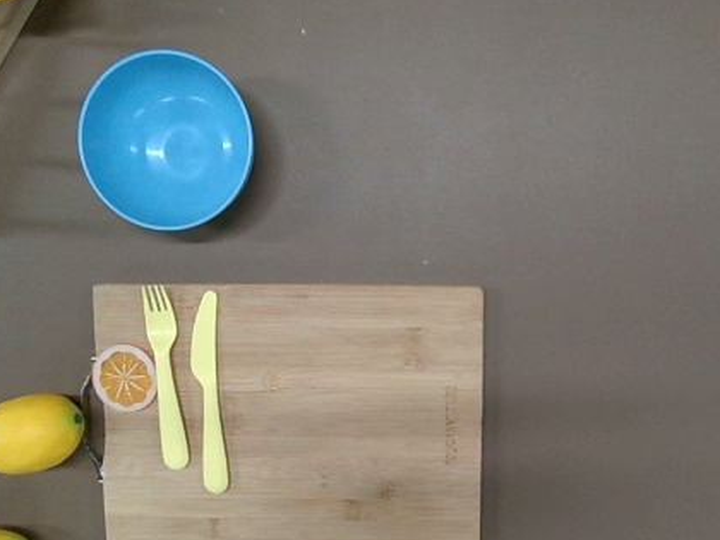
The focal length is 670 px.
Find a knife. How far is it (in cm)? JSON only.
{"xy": [203, 347], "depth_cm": 55.9}
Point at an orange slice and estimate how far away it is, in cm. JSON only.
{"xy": [122, 372], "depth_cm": 56.4}
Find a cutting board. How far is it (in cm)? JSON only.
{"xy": [352, 384], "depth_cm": 56.3}
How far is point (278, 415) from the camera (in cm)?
56.8
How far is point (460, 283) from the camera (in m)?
0.564
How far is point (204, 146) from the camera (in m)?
0.546
